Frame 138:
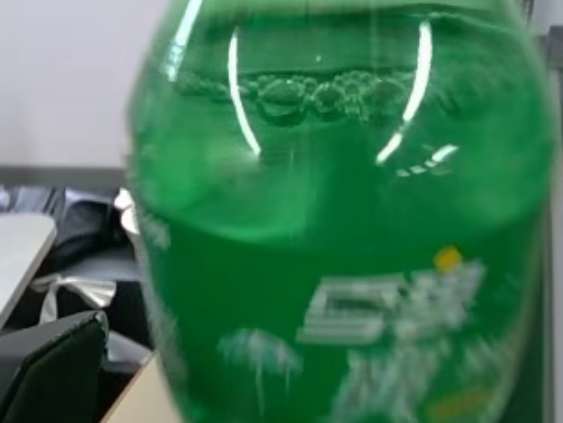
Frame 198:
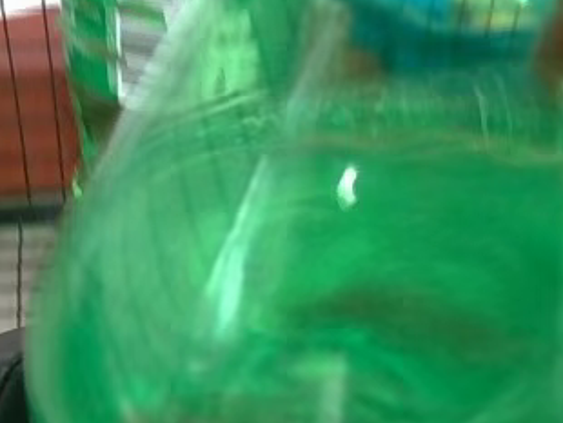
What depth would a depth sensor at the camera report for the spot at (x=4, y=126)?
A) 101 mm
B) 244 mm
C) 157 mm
B) 244 mm
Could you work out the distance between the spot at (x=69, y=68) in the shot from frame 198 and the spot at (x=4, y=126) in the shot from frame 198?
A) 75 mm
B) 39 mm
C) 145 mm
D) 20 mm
A) 75 mm
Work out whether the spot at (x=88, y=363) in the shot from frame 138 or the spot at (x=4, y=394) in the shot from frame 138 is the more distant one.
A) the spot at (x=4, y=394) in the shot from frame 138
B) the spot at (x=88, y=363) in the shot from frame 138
B) the spot at (x=88, y=363) in the shot from frame 138
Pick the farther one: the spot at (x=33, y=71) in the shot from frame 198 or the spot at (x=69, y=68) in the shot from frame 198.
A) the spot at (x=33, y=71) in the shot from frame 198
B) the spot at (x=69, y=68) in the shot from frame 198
A) the spot at (x=33, y=71) in the shot from frame 198
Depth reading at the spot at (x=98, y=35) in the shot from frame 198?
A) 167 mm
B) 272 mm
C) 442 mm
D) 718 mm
A) 167 mm
